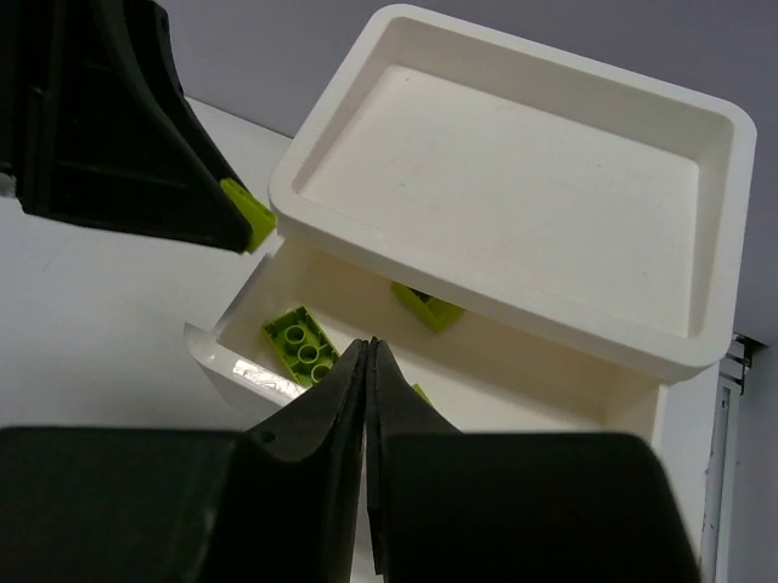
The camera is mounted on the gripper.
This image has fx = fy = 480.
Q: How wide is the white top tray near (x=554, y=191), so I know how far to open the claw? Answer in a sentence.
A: I'd put it at 27 cm.
